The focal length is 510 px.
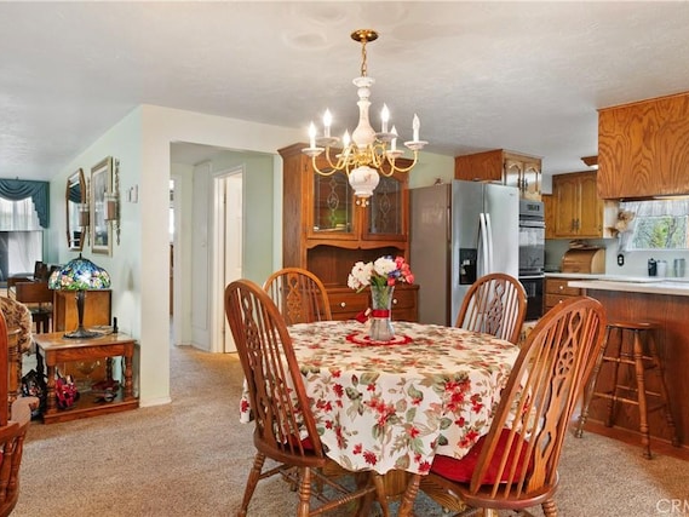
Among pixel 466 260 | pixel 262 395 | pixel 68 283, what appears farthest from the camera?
pixel 466 260

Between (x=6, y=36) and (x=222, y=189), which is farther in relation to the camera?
(x=222, y=189)

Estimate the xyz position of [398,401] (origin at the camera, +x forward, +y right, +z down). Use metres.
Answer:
(1.61, 0.17, 0.45)

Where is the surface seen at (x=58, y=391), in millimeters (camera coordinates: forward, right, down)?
(3324, -1885, 879)

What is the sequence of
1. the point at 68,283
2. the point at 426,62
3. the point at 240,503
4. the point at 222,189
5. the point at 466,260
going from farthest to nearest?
the point at 222,189 > the point at 466,260 > the point at 68,283 > the point at 426,62 > the point at 240,503

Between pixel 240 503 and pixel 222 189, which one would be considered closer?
pixel 240 503

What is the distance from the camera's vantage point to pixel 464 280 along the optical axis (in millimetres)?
4411

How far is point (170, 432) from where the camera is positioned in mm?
3041

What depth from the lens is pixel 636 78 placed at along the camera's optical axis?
3.01m

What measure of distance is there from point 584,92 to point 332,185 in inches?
75.1

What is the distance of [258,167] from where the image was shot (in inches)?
188

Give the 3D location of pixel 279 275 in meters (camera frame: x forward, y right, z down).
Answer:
(2.88, -0.37, 0.10)

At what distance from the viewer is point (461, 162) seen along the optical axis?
17.9 feet

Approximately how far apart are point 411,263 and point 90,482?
3.08 m

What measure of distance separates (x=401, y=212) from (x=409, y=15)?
8.17ft

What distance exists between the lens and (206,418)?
331 cm

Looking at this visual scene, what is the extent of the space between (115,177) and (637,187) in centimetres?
393

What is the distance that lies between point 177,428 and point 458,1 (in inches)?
109

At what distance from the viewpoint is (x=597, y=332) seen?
150 centimetres

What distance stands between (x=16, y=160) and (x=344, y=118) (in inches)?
185

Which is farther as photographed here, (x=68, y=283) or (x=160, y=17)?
(x=68, y=283)

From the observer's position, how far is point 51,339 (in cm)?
351

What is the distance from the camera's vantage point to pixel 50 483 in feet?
7.72
